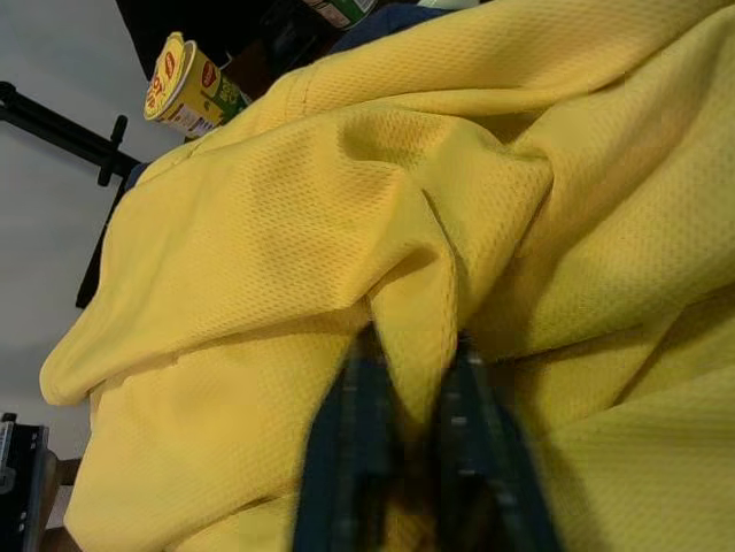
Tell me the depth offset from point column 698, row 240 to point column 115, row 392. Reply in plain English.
Point column 115, row 392 sits 0.062 m further back.
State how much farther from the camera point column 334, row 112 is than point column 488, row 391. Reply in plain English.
by 0.029 m
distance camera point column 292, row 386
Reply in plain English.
0.095 m, roughly.
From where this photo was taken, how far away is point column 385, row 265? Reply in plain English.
Close to 0.088 m.
